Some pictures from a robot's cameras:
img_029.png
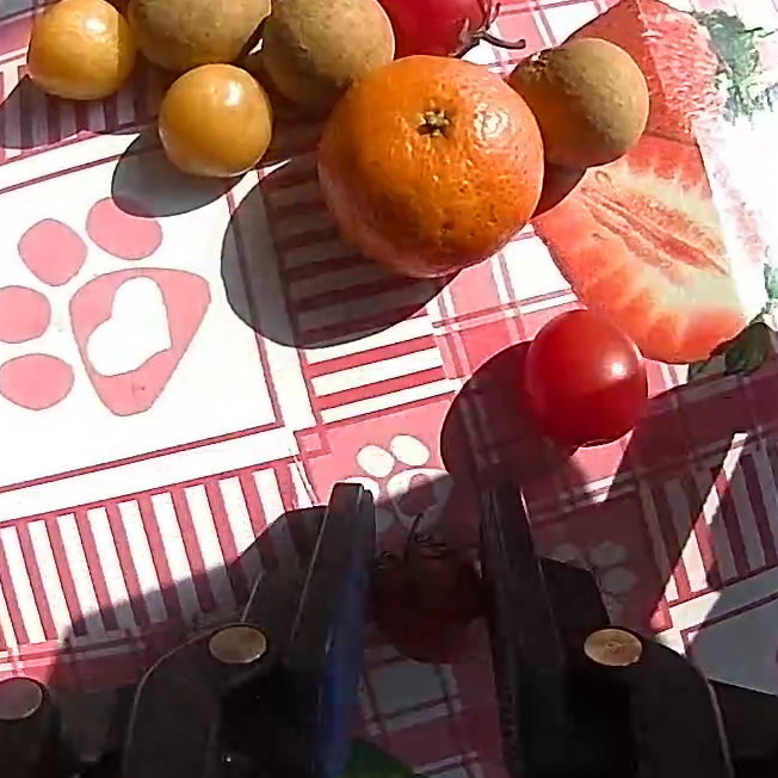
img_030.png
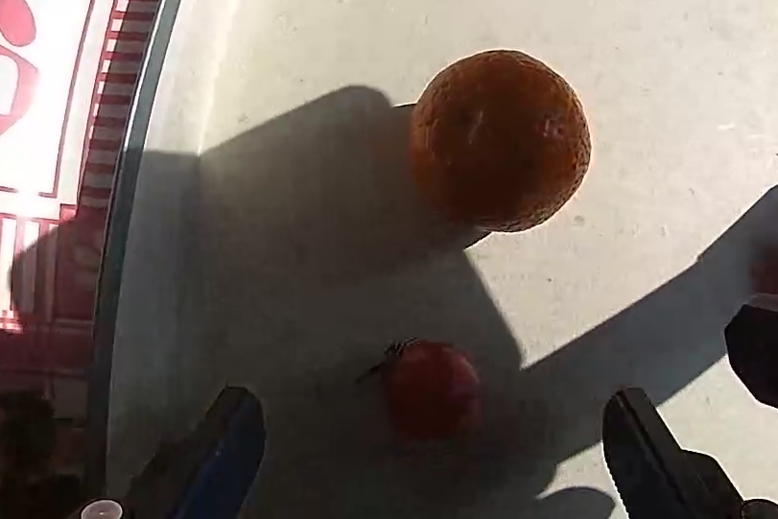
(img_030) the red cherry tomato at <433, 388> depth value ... 4.6 inches
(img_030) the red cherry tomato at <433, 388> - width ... 0.8 inches
